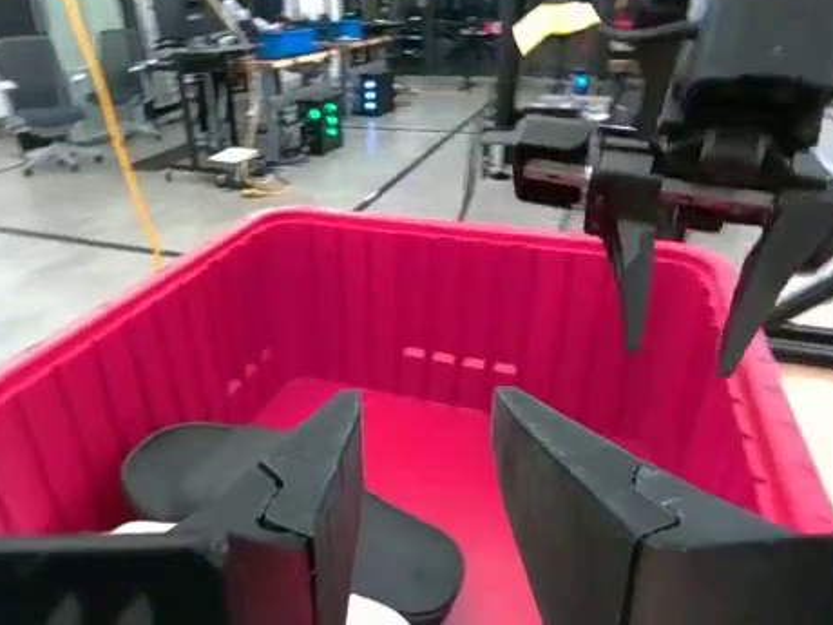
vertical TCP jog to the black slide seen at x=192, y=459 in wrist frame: down 18.0 centimeters
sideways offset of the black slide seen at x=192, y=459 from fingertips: left 13.3 centimeters
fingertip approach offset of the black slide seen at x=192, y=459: 24.2 centimeters
